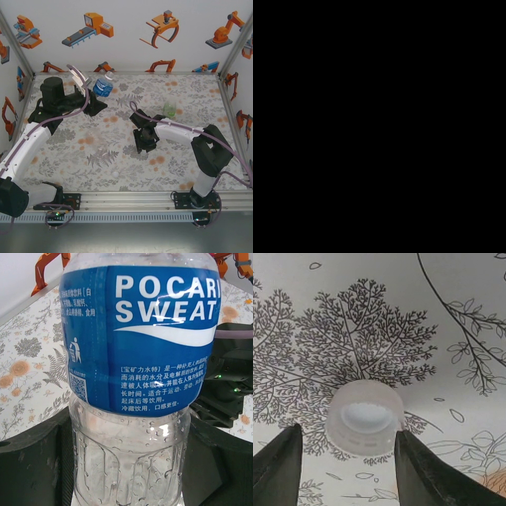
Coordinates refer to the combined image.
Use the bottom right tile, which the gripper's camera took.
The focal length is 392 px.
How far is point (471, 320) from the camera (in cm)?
13.2
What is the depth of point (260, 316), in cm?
14.1
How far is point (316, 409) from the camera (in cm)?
16.6
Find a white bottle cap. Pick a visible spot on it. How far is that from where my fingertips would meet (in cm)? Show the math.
Where the fingertips would meet: at (347, 435), depth ≈ 14.9 cm
White bottle cap: at (364, 417), depth ≈ 15.4 cm
Forward = object depth − fingertip depth = 15.4 − 14.9 = 0.5 cm
Right of the fingertips ≈ 0.7 cm
Down from the fingertips ≈ -0.7 cm
Distance = √(forward² + right² + down²) = √(0.5² + 0.7² + (-0.7)²) = 1.1 cm
